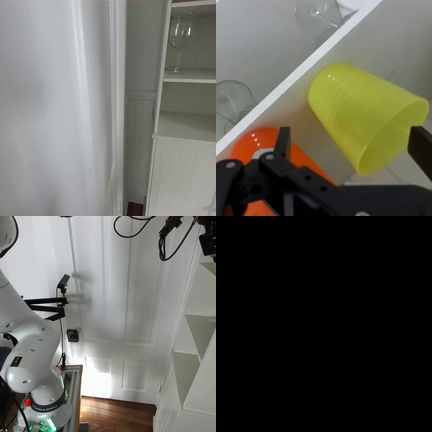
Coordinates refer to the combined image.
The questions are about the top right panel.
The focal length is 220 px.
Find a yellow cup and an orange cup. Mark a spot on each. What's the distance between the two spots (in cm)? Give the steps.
Yellow cup: pixel (352, 102), depth: about 17.9 cm
Orange cup: pixel (250, 141), depth: about 19.5 cm
Offset in the image plane: about 9.3 cm
Depth offset = 19.5 - 17.9 = 1.6 cm
Distance = sqrt(offset in the image plane^2 + depth offset^2) = sqrt(9.3^2 + 1.6^2) = 9.4 cm
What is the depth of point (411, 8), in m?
0.236
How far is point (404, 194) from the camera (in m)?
0.089
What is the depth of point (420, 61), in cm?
31.8
